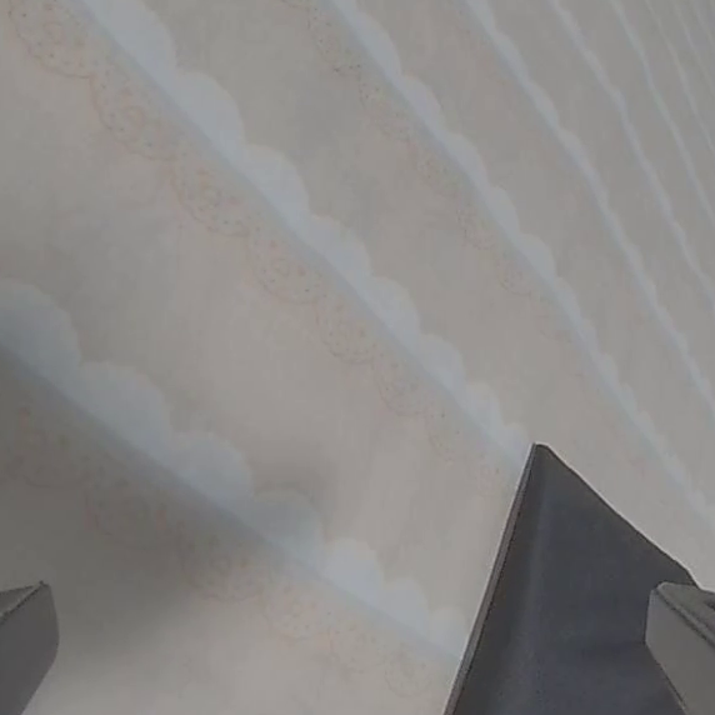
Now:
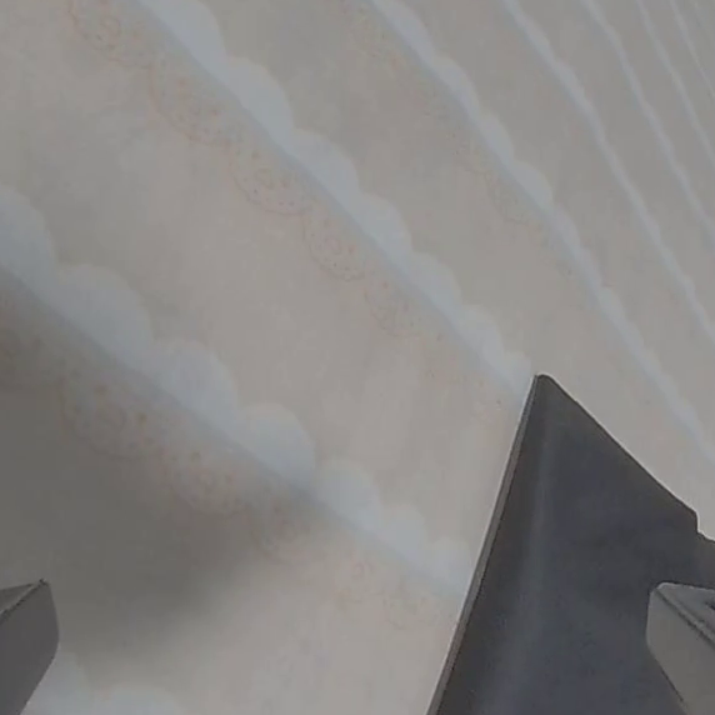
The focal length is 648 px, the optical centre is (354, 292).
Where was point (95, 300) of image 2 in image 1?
[118, 396]
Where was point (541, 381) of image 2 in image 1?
[538, 451]
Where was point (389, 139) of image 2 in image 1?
[400, 220]
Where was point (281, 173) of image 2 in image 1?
[297, 261]
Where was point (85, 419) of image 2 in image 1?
[108, 511]
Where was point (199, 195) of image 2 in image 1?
[218, 287]
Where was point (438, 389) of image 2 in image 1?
[440, 464]
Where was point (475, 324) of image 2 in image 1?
[477, 398]
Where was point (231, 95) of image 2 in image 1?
[251, 184]
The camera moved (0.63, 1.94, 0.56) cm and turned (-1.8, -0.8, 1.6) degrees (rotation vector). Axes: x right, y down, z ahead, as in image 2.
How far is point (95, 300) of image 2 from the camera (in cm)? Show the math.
Match in image 1: (118, 396)
Lens distortion: too large to triangulate
Depth by eye: about 14.1 cm
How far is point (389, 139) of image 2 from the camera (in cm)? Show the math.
Match in image 1: (400, 220)
Lens distortion: small
Without the rotation = (400, 220) rotated by (1.8, 0.8, -1.6) degrees = (407, 198)
Disparity in y = 198 - 139 = 59 px
Pixels from centre = 198 - 292 = -94 px
Depth = (focal length * move down - pixels from centre * move ahead) / disparity = (648 * 1.94 - (-94) * 0.56) / 59 = (1257.12 - (-52.64)) / 59 = 1309.76 / 59 = 22.2 cm
